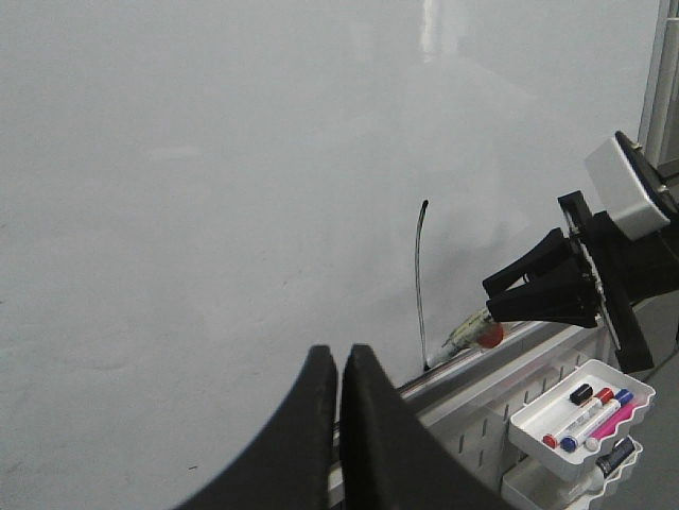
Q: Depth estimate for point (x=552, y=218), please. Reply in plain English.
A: Its depth is about 21.2 inches.
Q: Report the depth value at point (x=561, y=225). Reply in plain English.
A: Maybe 21.8 inches.
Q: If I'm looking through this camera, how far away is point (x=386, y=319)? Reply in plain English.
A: Estimated at 16.1 inches.
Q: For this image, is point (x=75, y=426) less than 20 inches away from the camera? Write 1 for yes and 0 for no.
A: 1
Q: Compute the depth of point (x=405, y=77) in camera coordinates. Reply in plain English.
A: It's about 14.0 inches away.
